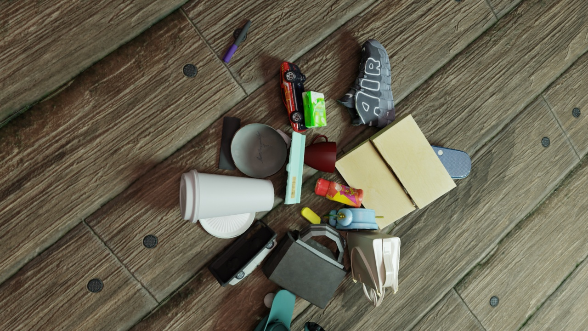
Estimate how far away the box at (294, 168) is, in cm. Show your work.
Edge pixels: (297, 132), (291, 204)
Actual size parallel to the image plane: about 19.1 cm
Size in pixels = sqrt((297 - 291)^2 + (204 - 132)^2) = 72 px
Focal length: about 420 px
Distance = focal length * actual size / size in pixels = 420 * 19.1 / 72 = 111.4 cm
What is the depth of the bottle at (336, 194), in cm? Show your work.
Edge pixels: (315, 186), (362, 199)
Actual size parallel to the image plane: about 13.7 cm
Size in pixels = sqrt((362 - 315)^2 + (199 - 186)^2) = 49 px
Distance = focal length * actual size / size in pixels = 420 * 13.7 / 49 = 117.4 cm
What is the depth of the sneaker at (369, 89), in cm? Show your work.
Edge pixels: (369, 39), (378, 128)
Actual size parallel to the image plane: about 25.2 cm
Size in pixels = sqrt((378 - 369)^2 + (128 - 39)^2) = 89 px
Distance = focal length * actual size / size in pixels = 420 * 25.2 / 89 = 118.9 cm
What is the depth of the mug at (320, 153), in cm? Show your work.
Edge pixels: (320, 134), (320, 171)
Actual size parallel to the image plane: about 10.2 cm
Size in pixels = 171 - 134 = 37 px
Distance = focal length * actual size / size in pixels = 420 * 10.2 / 37 = 115.8 cm
